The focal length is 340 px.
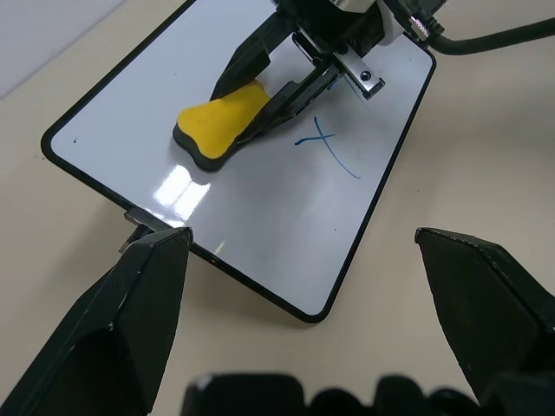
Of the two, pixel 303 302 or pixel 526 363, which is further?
pixel 303 302

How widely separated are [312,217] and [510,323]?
0.538 feet

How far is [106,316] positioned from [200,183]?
0.492 ft

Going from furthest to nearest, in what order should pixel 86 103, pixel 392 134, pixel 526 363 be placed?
pixel 392 134, pixel 86 103, pixel 526 363

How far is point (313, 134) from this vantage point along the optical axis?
9.60 inches

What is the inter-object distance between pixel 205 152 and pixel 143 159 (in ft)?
0.116

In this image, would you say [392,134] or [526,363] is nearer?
[526,363]

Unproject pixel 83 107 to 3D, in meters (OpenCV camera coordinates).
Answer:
(-0.109, -0.058, 0.192)

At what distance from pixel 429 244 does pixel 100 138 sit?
176 millimetres

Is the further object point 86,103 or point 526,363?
point 86,103

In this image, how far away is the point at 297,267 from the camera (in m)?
0.215

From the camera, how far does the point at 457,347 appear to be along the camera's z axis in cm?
8.0

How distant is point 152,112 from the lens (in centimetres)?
20.4

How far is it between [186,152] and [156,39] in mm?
79

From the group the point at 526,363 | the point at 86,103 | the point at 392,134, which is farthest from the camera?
the point at 392,134

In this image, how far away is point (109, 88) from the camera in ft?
0.651

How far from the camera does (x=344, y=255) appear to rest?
22.8 cm

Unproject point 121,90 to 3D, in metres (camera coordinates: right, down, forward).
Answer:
(-0.092, -0.071, 0.201)

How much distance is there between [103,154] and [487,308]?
0.190 m

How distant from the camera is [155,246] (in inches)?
3.04

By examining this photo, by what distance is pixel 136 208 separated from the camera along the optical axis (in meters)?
0.187

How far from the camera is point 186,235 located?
0.335 ft

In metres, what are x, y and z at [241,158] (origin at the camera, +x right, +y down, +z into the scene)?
(-0.023, -0.033, 0.218)
